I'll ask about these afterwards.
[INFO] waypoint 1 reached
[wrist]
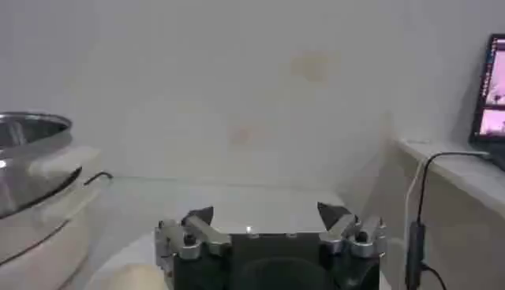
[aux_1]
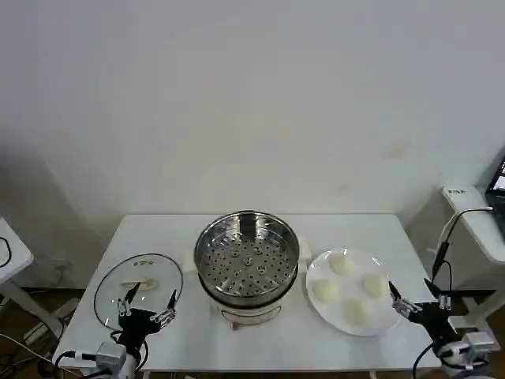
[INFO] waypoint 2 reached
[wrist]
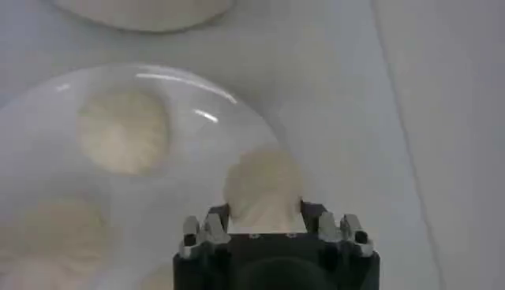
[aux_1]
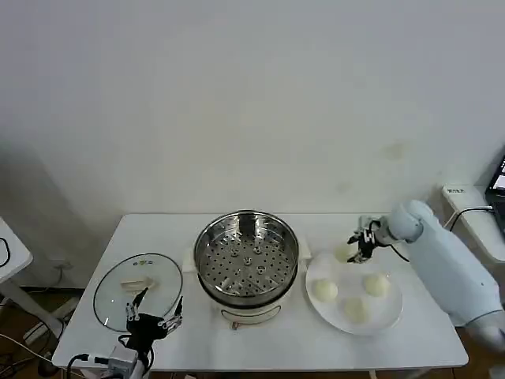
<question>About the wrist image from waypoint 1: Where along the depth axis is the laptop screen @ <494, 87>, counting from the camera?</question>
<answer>Around 65.2 cm.</answer>
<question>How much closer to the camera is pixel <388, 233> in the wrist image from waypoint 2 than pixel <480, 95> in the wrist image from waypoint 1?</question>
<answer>33.0 cm.</answer>
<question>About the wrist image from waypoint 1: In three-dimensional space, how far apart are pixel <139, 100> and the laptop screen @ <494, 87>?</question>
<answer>Around 90.4 cm.</answer>
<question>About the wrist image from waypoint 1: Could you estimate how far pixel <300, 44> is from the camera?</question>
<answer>Around 61.3 cm.</answer>
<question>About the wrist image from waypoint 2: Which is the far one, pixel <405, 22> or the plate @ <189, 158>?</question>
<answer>Pixel <405, 22>.</answer>
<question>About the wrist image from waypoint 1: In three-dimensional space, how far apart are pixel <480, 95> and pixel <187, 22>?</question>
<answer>Around 76.7 cm.</answer>
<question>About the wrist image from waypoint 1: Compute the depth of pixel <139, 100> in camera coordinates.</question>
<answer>Around 64.0 cm.</answer>
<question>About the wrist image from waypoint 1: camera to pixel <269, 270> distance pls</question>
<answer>Around 10.4 cm.</answer>
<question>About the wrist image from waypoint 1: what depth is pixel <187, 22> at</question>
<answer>Around 58.5 cm.</answer>
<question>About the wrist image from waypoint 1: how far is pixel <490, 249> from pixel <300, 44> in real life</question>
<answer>Around 61.3 cm.</answer>
